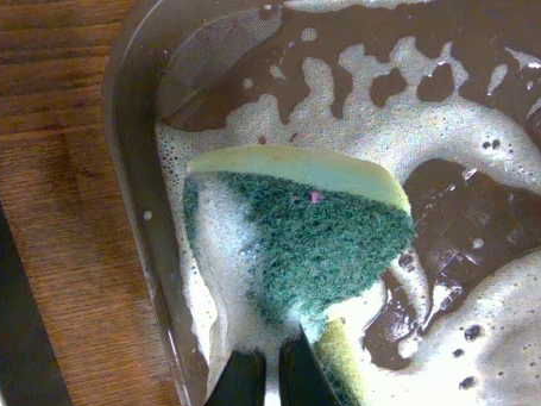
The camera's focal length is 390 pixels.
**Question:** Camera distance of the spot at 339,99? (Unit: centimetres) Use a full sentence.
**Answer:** From where the picture was taken, the spot at 339,99 is about 13.5 centimetres away.

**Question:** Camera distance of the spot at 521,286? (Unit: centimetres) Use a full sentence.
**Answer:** From where the picture was taken, the spot at 521,286 is about 17.1 centimetres away.

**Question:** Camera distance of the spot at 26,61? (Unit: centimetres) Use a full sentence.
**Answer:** From where the picture was taken, the spot at 26,61 is about 12.2 centimetres away.

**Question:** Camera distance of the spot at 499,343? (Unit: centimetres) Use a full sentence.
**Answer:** From where the picture was taken, the spot at 499,343 is about 18.2 centimetres away.

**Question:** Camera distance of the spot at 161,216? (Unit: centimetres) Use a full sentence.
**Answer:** From where the picture was taken, the spot at 161,216 is about 14.0 centimetres away.

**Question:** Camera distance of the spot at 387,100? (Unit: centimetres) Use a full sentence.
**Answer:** From where the picture was taken, the spot at 387,100 is about 13.7 centimetres away.

